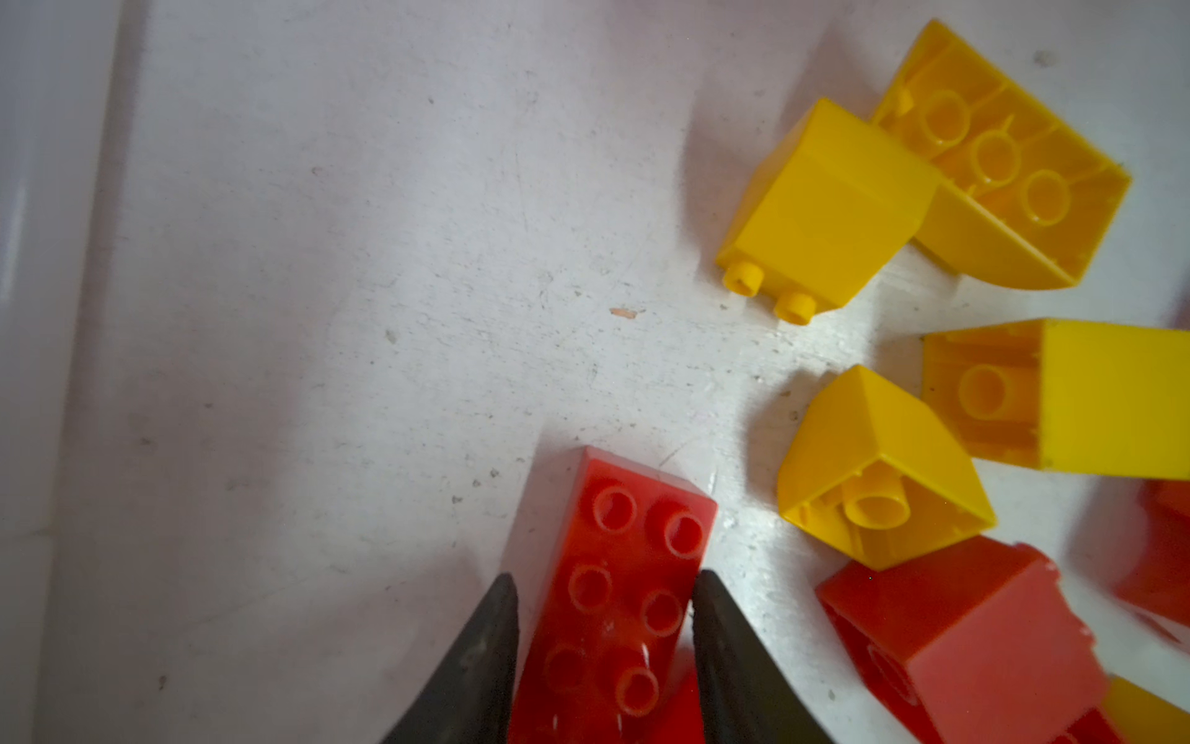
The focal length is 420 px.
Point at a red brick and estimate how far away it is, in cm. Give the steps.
Position in the image: (612, 599)
Endpoints: (547, 594), (680, 634)
Size in the image = √((680 − 547)² + (634 − 594)²) = 139 px
Real size ≈ 3.0 cm
Depth = focal length × real size / size in the image = 420 × 3.0 / 139 = 9.1 cm
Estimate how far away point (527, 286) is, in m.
0.112
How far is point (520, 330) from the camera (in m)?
0.112
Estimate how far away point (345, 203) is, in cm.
10.9
